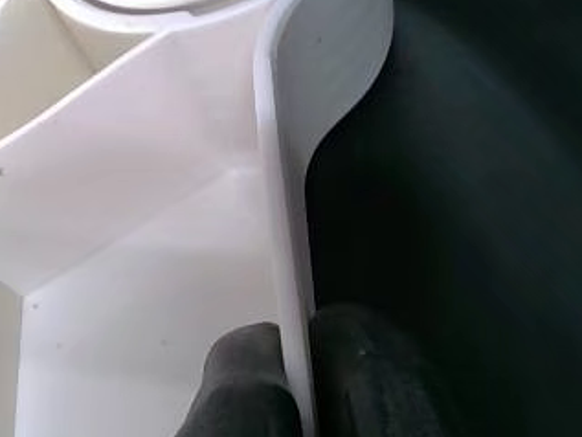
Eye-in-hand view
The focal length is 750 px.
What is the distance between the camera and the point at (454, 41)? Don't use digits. One hundred thirty-eight millimetres.
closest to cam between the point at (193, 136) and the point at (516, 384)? The point at (516, 384).
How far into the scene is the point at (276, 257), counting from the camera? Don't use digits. Eighty-two millimetres.
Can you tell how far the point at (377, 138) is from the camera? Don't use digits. One hundred twenty-nine millimetres.
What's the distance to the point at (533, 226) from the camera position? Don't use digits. One hundred nineteen millimetres.
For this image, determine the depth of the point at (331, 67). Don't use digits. One hundred thirty-five millimetres.
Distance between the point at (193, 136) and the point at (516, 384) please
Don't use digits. Sixty-seven millimetres.
